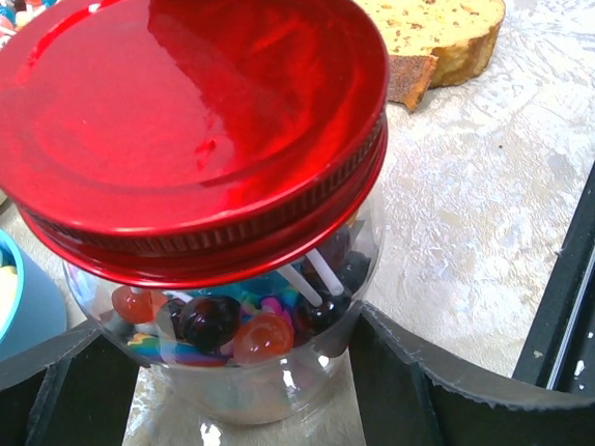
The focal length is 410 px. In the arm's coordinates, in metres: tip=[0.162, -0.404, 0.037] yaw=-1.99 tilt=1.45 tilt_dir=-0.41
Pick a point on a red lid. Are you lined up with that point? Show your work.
Red lid: pixel (181, 138)
Spot straight below the gripper: (247, 307)
Gap right in the picture ≈ 0.004 m
Gap up in the picture ≈ -0.020 m, ignoring height (the point only appears above the landing spot because of the viewpoint)
Picture right, in the arm's axes = (cos(yaw), sin(yaw)) = (cos(-1.99), sin(-1.99)) = (-0.407, -0.913)
Picture up, in the arm's axes = (-sin(yaw), cos(yaw)) = (0.913, -0.407)
Move = gap right × picture right + gap up × picture up = 0.004 × (-0.407, -0.913) + (-0.020) × (0.913, -0.407) = (-0.020, 0.004) m
Target = tip + move = (0.162, -0.404) + (-0.020, 0.004) = (0.142, -0.400) m
Length of the move = √((-0.020)² + 0.004²) = 0.02040 m
Lined up (within 0.02 m)? 0.02040 ≥ 0.02, so no
